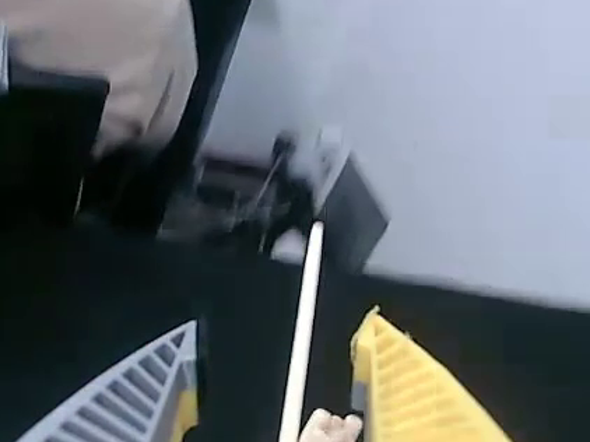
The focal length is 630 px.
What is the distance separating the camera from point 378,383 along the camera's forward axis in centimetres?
11.5

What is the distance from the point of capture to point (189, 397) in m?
0.120

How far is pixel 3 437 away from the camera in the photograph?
39.2 centimetres

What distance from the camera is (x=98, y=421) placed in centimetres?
9.8

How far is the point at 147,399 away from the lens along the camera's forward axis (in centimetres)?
10.5

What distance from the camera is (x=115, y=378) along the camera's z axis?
0.109 meters

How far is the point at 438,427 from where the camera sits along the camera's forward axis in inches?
3.97

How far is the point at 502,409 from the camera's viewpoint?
21.43 inches

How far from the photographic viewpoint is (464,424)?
0.101m
